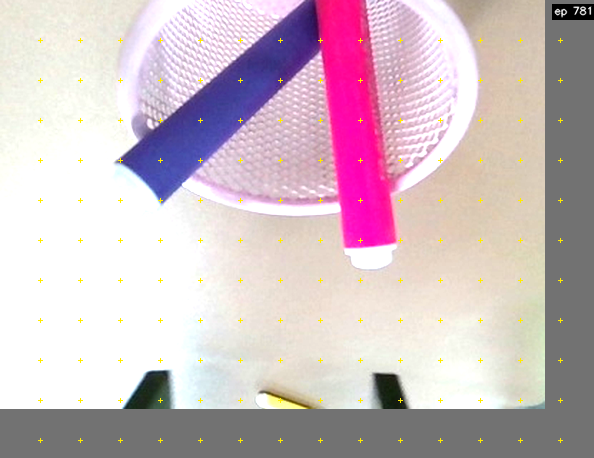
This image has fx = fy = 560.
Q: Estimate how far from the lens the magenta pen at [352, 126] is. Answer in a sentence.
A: That's 14.3cm.
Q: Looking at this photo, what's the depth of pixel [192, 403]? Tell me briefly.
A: Somewhere near 69.2cm.
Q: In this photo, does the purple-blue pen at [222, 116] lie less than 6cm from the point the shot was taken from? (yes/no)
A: No.
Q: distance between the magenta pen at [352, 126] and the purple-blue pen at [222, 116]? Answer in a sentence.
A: That's roughly 3.3cm.
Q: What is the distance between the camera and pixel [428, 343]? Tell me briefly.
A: Depth: 52.1cm.
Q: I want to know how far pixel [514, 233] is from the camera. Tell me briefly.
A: Roughly 35.8cm from the viewpoint.
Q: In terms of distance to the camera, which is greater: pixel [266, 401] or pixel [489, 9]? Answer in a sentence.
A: Pixel [266, 401] is the farther one.
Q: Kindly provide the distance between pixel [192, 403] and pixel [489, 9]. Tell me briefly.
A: Straight line: 60.4cm.
